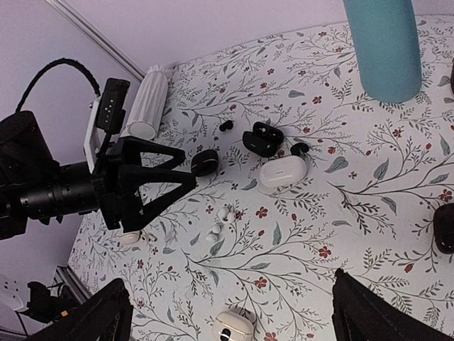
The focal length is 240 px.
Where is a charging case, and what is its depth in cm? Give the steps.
Pixel: (286, 170)
Opposite edges: (260, 177), (306, 165)
Size in pixels = sqrt((306 - 260)^2 + (177 - 165)^2) = 48 px
True size: about 6.5 cm
Distance = focal length * true size / size in pixels = 240 * 6.5 / 48 = 32.5 cm
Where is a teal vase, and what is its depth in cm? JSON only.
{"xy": [381, 24], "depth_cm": 19.1}
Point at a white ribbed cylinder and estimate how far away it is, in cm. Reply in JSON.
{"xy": [142, 124], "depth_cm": 53.8}
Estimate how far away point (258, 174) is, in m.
0.361
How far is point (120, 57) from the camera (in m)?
0.743
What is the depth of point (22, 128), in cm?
16.6
